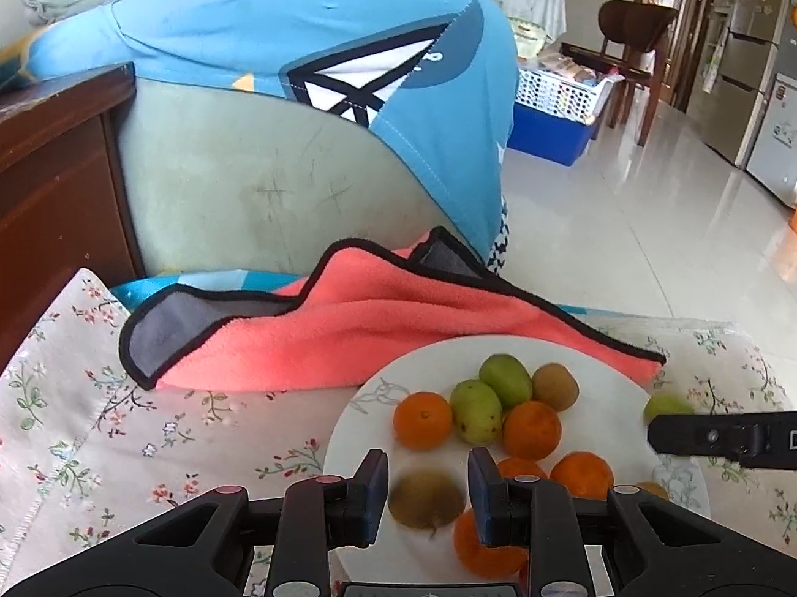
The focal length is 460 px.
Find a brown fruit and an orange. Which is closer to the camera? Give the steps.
Brown fruit: at (554, 386), depth ~ 25.3 cm
Orange: at (422, 419), depth ~ 22.3 cm
Compare the depths: 22.3 < 25.3
Answer: orange
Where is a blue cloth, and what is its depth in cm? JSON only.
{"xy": [401, 52], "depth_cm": 24.6}
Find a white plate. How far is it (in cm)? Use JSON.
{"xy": [606, 425], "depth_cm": 25.6}
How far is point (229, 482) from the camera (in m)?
0.21
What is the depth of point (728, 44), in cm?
213.5
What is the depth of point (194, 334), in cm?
25.1
